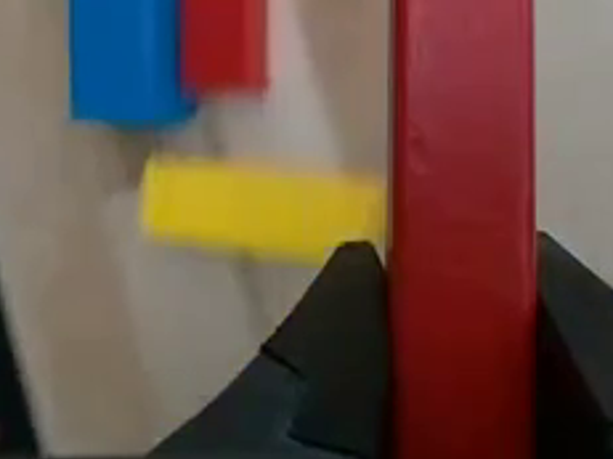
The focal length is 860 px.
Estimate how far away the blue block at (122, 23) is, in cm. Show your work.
Physical span ≈ 3.4 cm
Edges: (70, 26), (179, 20)
Apparent span = √((179 − 70)² + (26 − 20)²) = 109 px
Depth = focal length × physical span / apparent span = 860 × 3.4 / 109 = 26.8 cm
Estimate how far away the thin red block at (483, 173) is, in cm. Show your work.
Physical span ≈ 1.4 cm
Edges: (394, 173), (532, 174)
Apparent span = √((532 − 394)² + (174 − 173)²) = 138 px
Depth = focal length × physical span / apparent span = 860 × 1.4 / 138 = 8.7 cm
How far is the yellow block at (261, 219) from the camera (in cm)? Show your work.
Physical span ≈ 2.8 cm
Edges: (258, 257), (267, 167)
Apparent span = √((267 − 258)² + (257 − 167)²) = 90 px
Depth = focal length × physical span / apparent span = 860 × 2.8 / 90 = 26.8 cm
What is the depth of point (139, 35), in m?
0.258
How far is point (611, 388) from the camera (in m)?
0.068
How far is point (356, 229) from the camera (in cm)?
25.5
